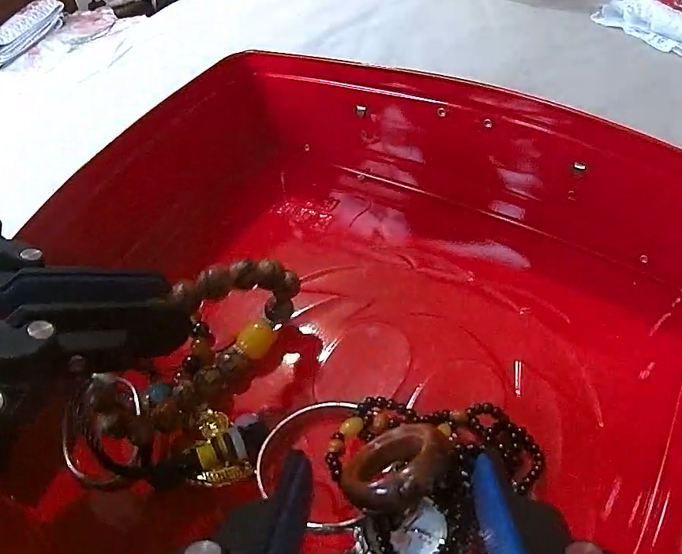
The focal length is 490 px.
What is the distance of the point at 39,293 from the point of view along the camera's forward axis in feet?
0.397

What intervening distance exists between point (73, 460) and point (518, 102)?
9.00 inches

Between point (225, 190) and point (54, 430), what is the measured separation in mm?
146

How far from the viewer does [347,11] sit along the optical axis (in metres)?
0.429

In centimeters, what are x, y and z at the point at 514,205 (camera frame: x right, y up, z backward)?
(7.5, 3.3, -20.2)

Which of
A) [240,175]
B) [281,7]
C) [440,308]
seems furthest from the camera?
[281,7]

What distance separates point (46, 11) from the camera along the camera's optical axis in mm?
1641

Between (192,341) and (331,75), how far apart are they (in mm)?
134

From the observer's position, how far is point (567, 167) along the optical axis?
6.91 inches

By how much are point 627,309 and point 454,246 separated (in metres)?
0.081

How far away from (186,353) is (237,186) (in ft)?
0.334

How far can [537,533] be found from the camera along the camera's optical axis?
0.075 meters

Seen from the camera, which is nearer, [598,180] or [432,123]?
[598,180]

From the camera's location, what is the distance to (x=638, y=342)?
166 mm

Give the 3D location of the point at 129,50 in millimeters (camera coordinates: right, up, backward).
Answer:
(-241, 260, -466)

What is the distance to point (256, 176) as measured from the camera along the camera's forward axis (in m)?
0.259

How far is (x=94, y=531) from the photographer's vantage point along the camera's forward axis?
148 millimetres

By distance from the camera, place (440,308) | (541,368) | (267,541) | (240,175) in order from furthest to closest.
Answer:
1. (240,175)
2. (440,308)
3. (541,368)
4. (267,541)

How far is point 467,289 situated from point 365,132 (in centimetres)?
9.0

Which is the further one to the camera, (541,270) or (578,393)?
(541,270)

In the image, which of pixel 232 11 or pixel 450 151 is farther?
pixel 232 11

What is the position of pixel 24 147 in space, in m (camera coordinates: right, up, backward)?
(-0.289, 0.127, -0.363)

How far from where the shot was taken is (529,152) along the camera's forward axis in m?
0.183
